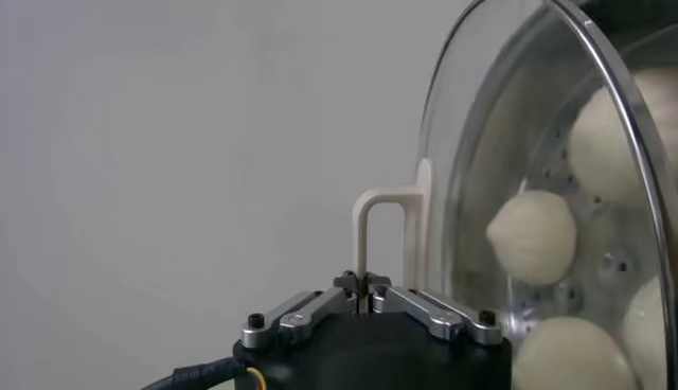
1. Along the viewing direction, how far away is point column 322, row 153? Tell me briefly.
About 0.515 metres from the camera.
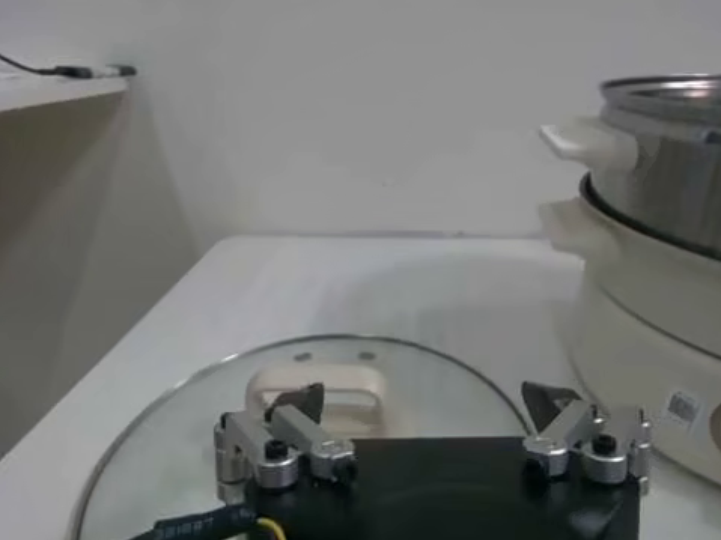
2. Along the viewing direction, how far away is point column 381, row 366? Tell me briefly.
About 0.406 metres from the camera.
